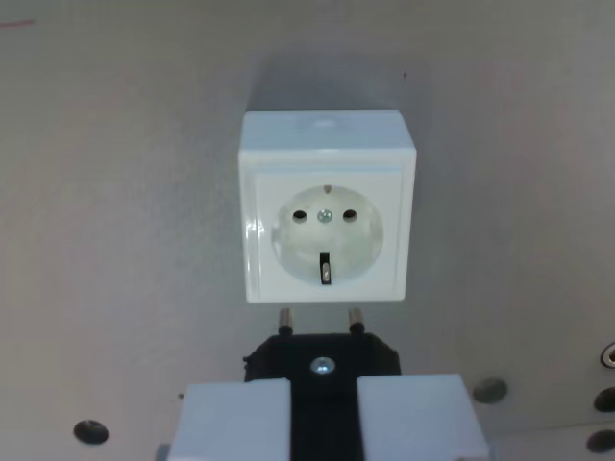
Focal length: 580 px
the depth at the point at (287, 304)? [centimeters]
27.8 cm.
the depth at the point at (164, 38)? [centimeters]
22.4 cm.
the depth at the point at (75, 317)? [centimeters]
27.9 cm.
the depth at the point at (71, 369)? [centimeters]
29.3 cm.
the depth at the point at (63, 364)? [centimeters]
29.2 cm.
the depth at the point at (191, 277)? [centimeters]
27.0 cm.
